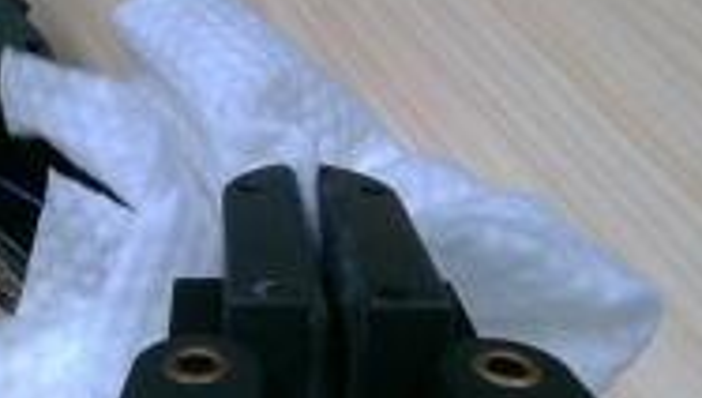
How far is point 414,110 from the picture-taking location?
0.227 metres

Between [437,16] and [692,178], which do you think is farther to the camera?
[437,16]

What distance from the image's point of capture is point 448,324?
3.01 inches

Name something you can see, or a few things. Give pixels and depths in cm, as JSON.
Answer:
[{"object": "wipe", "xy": [178, 212], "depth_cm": 11.8}]

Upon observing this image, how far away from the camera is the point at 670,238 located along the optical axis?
21.1 cm

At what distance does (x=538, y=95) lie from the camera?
0.234 m

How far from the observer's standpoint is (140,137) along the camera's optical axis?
0.125m

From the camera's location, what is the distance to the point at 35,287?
0.118 m

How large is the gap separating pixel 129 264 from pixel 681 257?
0.144 m

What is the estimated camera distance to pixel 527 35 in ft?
0.809

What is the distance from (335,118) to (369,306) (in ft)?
0.208

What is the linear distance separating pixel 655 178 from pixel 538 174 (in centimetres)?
2.9

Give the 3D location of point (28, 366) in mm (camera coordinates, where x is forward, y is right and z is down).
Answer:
(113, -47, 24)

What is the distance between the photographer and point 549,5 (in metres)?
0.255

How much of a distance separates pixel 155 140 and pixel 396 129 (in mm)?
107

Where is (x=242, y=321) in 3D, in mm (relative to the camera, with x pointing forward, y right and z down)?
(75, -10, 11)

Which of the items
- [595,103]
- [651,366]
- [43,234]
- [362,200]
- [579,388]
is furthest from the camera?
[595,103]

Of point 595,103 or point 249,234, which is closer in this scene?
point 249,234
